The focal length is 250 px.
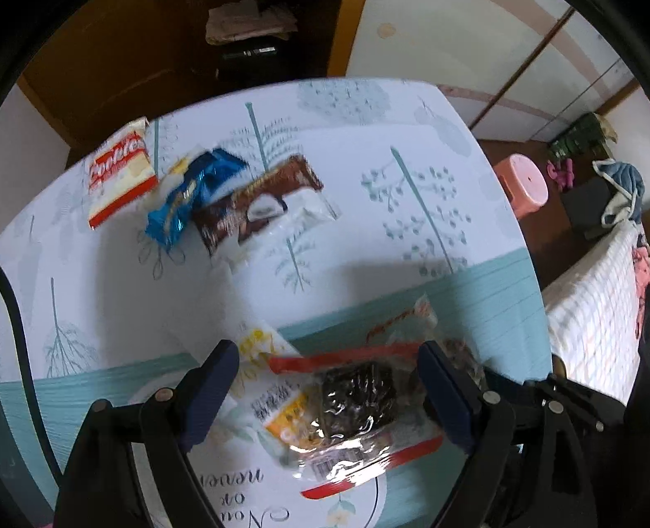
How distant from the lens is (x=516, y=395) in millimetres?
102

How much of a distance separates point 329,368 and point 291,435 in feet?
0.137

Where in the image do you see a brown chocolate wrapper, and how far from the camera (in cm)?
(251, 202), 13.7 cm

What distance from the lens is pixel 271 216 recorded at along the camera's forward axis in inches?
5.21

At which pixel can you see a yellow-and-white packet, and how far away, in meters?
[280,409], 0.107 meters

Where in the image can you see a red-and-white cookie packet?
(118, 177)

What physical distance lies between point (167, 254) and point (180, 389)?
3.87 inches

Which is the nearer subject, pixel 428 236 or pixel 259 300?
pixel 259 300

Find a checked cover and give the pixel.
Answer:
(594,309)

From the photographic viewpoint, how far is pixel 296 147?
0.547 feet

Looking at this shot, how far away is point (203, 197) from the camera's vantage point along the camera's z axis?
140 mm

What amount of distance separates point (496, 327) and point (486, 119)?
1.256 metres

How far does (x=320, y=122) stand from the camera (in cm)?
17.6

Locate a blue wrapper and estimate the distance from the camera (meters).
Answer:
(194, 198), 0.132 meters

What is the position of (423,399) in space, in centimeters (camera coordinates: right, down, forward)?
(5.3, 7.1, 11.4)

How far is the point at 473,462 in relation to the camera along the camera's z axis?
39mm

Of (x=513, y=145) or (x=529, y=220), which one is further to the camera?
(x=513, y=145)

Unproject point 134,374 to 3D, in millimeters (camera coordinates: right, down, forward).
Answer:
(-122, 69, 117)

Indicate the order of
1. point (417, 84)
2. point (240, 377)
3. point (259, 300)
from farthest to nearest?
1. point (417, 84)
2. point (259, 300)
3. point (240, 377)

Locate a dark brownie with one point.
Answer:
(355, 404)

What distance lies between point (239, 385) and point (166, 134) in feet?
0.635

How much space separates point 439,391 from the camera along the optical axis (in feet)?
0.262

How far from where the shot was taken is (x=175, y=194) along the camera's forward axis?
12.6 cm
